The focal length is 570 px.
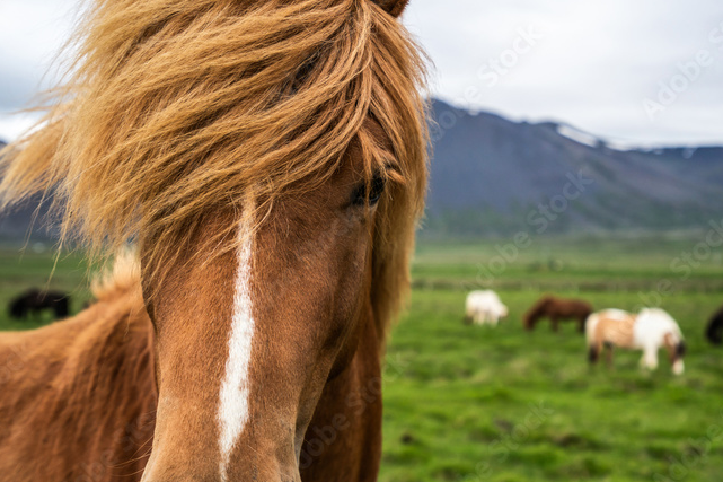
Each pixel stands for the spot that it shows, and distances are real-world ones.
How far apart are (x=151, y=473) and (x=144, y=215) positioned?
614 mm

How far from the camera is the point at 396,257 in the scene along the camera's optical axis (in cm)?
209

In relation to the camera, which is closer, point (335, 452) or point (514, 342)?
point (335, 452)

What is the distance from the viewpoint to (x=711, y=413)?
395 inches

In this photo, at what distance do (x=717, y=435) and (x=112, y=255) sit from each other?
1023 centimetres

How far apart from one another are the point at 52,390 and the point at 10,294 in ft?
130

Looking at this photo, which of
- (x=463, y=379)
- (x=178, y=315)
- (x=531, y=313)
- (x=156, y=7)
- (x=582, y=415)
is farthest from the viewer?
(x=531, y=313)

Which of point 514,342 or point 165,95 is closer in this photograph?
point 165,95

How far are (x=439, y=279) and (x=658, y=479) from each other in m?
42.9

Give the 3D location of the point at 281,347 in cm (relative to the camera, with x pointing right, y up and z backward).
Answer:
(-17, -23, -125)

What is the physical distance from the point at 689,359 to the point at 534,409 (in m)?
7.62

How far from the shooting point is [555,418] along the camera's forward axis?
32.0 feet

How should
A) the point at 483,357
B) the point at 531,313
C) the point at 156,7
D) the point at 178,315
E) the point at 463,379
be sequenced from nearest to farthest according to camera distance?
the point at 178,315, the point at 156,7, the point at 463,379, the point at 483,357, the point at 531,313

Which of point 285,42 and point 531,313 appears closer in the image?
point 285,42

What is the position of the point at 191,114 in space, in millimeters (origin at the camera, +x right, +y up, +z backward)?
(-401, 298, -1401)

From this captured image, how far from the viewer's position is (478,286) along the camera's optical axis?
43.1m

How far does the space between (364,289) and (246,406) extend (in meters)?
0.59

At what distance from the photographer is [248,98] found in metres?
1.44

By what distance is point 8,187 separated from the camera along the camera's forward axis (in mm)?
2119

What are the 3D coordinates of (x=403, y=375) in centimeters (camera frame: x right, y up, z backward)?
(102, -322, -1342)

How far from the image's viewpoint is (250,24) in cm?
148

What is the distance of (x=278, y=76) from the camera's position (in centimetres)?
146

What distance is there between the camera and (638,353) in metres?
15.8
